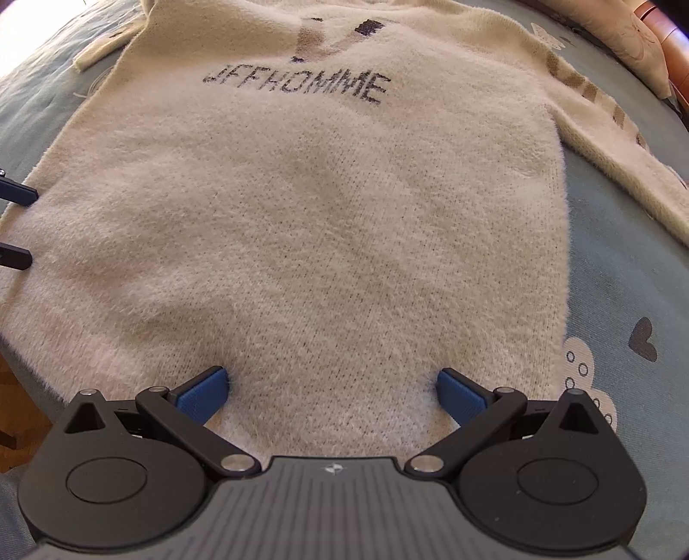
If you measured straight from the spot at pixel (193,354) to the spot at pixel (406,301) with a ruler, what would you get?
10.7 cm
Depth to the spot at pixel (505,418), please.
7.2 cm
Estimate how far the spot at pixel (78,185) lies from the spot at pixel (311,468) in the physical scene.
25.8 cm
Estimate the camera's range to the spot at pixel (327,96).
19.8 cm
Camera distance of the spot at pixel (311,468)?
5.7 cm
